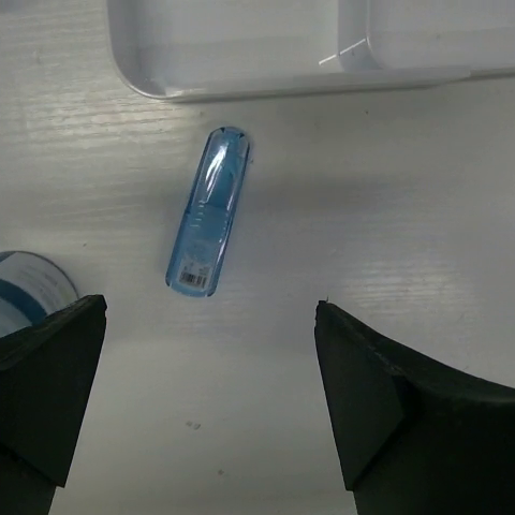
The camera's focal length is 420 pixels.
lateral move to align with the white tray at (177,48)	0.6 inches to the left
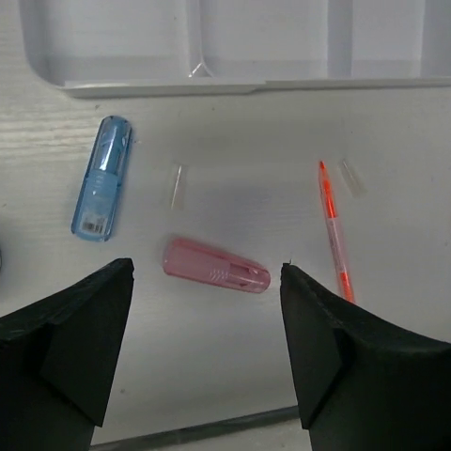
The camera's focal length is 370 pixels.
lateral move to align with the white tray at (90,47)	3.0 inches to the left
